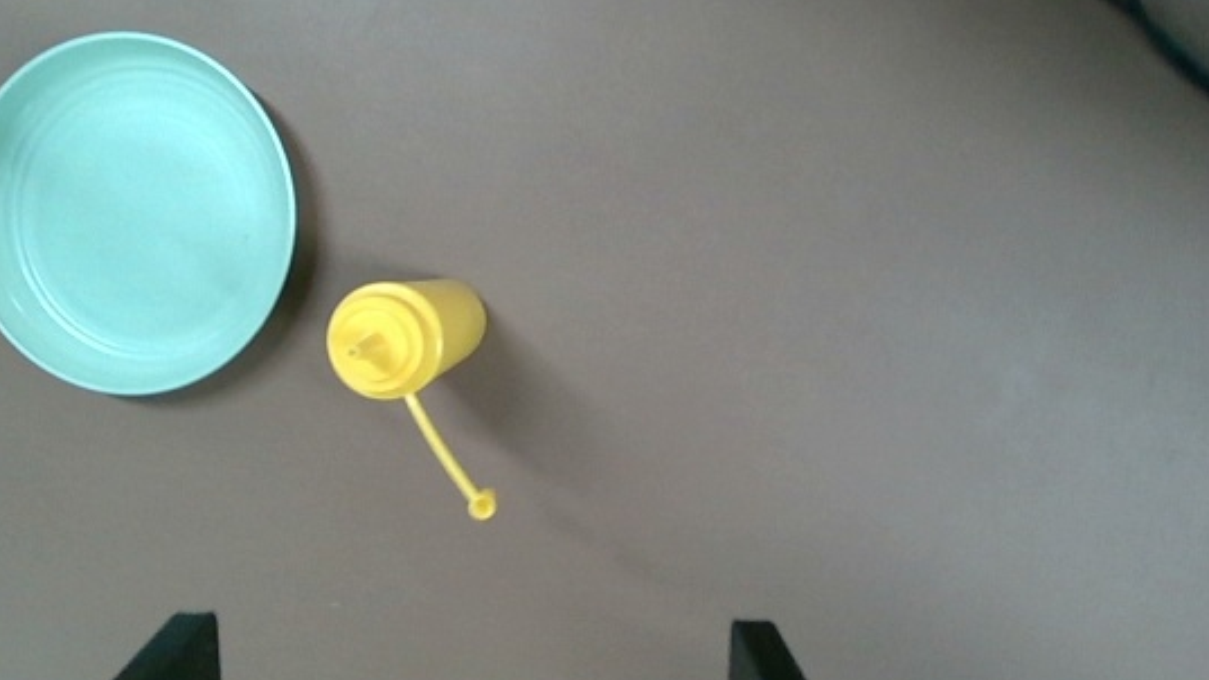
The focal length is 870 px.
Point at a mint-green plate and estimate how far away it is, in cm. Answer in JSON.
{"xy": [124, 183], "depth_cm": 49.6}
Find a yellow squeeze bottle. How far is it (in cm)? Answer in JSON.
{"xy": [395, 334], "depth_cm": 34.1}
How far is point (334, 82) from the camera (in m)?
0.49
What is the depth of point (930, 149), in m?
0.46
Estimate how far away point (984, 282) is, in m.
0.46
